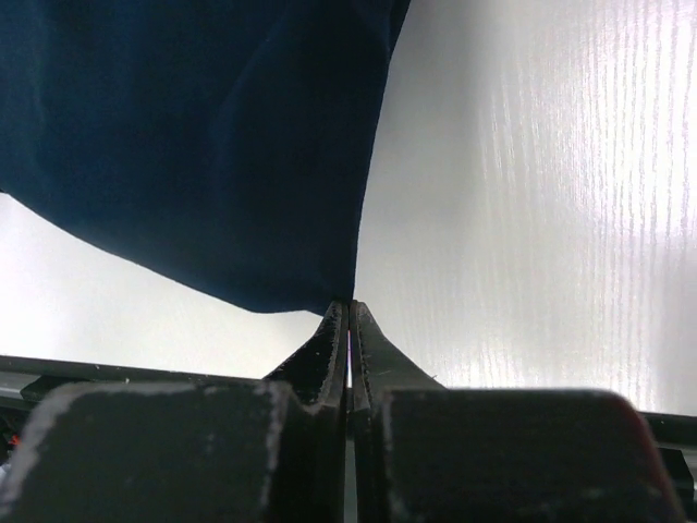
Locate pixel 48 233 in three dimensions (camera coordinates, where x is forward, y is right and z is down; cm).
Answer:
(28.7, -20.3, -1.5)

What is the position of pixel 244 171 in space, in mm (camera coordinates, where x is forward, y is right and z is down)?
(183, -45, -36)

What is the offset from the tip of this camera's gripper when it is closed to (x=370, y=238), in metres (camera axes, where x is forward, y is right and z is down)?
(0.053, 0.011, -0.026)

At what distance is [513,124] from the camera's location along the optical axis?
0.163 meters

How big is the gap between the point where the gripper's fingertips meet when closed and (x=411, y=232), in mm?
60

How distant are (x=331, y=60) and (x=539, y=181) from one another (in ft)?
0.303

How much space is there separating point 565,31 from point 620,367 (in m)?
0.138

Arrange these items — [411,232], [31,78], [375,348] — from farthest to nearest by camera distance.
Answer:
1. [31,78]
2. [411,232]
3. [375,348]

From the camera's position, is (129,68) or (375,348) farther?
(129,68)

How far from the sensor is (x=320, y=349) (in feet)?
0.328

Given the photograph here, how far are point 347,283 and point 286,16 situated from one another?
10.3 centimetres

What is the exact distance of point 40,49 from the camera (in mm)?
216

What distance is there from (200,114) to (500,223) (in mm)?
140

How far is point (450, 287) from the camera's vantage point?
0.198 meters

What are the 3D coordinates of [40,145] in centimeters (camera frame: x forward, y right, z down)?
(23.8, -17.2, -6.2)

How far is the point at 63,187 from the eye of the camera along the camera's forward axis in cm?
24.1

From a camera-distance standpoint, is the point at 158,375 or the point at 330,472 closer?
the point at 330,472

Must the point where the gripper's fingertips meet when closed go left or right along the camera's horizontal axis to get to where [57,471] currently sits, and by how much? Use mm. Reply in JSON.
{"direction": "left", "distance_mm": 21}

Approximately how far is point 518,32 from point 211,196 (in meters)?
0.141

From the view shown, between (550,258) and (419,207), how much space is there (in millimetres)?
59

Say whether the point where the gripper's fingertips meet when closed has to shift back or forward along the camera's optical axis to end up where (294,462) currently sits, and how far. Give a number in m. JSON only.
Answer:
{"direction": "back", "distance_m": 0.107}

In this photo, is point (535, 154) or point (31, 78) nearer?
point (535, 154)

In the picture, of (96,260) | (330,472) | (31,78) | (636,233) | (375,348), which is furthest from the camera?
(96,260)

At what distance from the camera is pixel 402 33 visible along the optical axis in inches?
6.50

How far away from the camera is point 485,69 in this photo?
0.159 metres

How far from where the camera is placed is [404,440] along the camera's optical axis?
0.033 meters

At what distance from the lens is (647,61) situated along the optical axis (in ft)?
0.465
